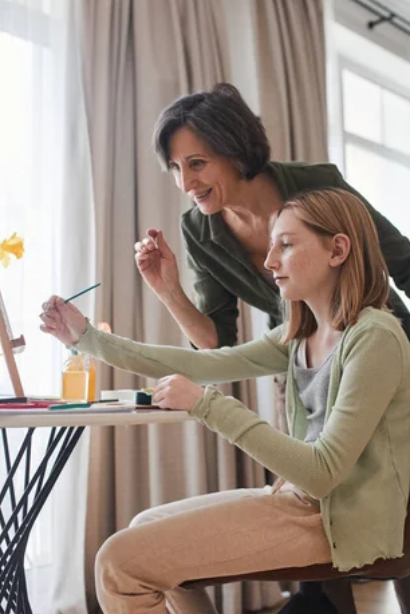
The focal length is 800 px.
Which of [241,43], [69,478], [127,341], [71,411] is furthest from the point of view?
[241,43]

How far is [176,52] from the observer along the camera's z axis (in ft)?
9.46

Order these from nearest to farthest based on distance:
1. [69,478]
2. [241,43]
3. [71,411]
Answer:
[71,411]
[69,478]
[241,43]

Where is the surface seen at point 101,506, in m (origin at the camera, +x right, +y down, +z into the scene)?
(-0.33, 0.64, 2.56)

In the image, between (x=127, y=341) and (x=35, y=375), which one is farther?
(x=35, y=375)

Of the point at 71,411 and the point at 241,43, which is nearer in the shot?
the point at 71,411

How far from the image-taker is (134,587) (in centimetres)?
122

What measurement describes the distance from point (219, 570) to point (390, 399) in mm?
387

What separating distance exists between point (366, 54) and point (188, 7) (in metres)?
1.74

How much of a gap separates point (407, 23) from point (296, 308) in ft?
11.3

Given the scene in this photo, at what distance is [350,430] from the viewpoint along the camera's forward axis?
1.24 meters

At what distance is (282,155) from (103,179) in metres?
0.96

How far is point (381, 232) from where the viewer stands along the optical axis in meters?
1.76

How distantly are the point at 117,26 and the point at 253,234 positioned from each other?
1176 millimetres

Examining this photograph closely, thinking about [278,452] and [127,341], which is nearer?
[278,452]

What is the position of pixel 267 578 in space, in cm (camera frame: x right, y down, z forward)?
(10, 45, 130)

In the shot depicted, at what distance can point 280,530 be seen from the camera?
128cm

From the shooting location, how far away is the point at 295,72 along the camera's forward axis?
3.48m

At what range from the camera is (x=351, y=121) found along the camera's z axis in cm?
433

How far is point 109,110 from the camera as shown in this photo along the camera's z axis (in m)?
2.69

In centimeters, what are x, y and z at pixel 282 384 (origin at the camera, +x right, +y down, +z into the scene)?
(24, 24, 248)

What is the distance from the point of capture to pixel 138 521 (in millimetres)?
1451

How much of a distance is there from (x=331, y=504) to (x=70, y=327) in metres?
0.59
